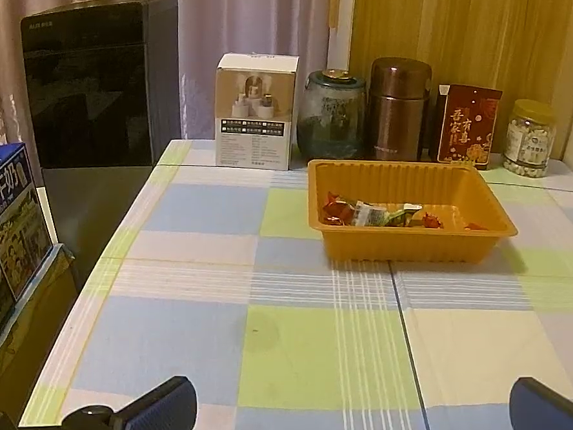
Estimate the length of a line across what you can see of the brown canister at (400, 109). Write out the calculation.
Actual size ≈ 10.4 cm
Endpoints: (368, 106), (426, 112)
Apparent size = √((426 − 368)² + (112 − 106)²) = 58 px
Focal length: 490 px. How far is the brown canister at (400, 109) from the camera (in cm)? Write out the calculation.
Depth = focal length × actual size ÷ apparent size = 490 × 10.4 ÷ 58 = 87.9 cm
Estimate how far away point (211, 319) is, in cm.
51.6
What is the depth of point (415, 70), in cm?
79.2
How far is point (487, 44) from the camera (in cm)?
85.6
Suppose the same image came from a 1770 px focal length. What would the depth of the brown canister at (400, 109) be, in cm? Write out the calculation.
Depth = focal length × actual size ÷ apparent size = 1770 × 10.4 ÷ 58 = 317.4 cm
